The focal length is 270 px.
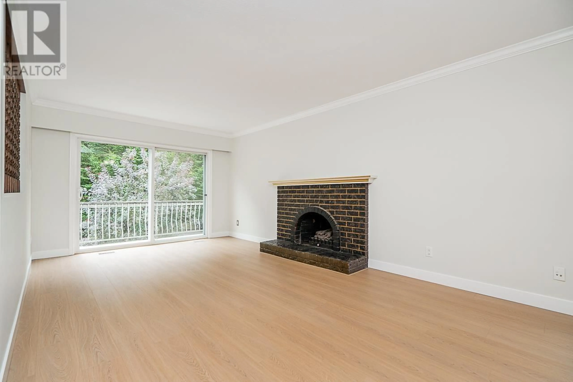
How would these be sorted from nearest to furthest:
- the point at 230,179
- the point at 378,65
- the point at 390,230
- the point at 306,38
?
the point at 306,38 → the point at 378,65 → the point at 390,230 → the point at 230,179

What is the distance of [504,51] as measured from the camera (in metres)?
2.63

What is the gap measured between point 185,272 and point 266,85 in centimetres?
268

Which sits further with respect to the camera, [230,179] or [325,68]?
[230,179]

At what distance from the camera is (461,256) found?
292 centimetres

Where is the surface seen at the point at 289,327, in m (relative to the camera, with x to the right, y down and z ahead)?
(0.02, 1.07, 2.08)

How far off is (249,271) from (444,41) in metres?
3.35

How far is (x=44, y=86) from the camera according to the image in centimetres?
353

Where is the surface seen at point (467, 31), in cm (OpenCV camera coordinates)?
(158, -140, 234)

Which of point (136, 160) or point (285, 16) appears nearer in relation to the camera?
point (285, 16)

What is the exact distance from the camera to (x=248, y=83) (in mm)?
3457

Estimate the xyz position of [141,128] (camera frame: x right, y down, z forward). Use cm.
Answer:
(-276, -120, 507)

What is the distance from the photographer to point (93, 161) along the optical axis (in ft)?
15.7

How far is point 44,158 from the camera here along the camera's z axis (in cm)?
415

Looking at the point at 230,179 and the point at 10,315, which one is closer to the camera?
the point at 10,315

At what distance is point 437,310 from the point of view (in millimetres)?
2383

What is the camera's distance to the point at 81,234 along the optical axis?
15.6 ft

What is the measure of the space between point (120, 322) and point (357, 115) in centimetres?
368

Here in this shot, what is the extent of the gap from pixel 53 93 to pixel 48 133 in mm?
753

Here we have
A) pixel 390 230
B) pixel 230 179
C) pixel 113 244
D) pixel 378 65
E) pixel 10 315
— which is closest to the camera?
pixel 10 315

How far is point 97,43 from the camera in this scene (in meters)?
2.49

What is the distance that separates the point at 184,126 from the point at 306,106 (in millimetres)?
2759

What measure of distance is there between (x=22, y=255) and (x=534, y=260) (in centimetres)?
505
